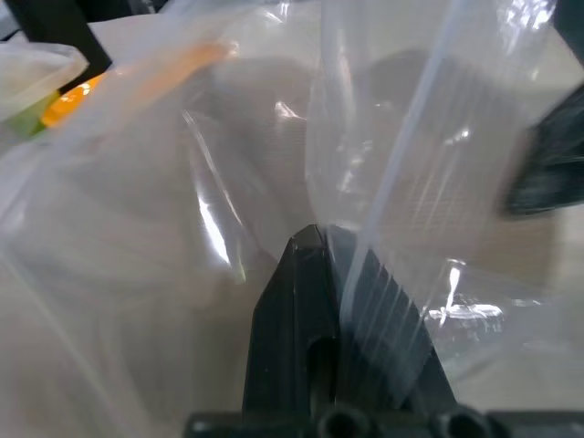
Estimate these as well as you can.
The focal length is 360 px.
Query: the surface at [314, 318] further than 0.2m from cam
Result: no
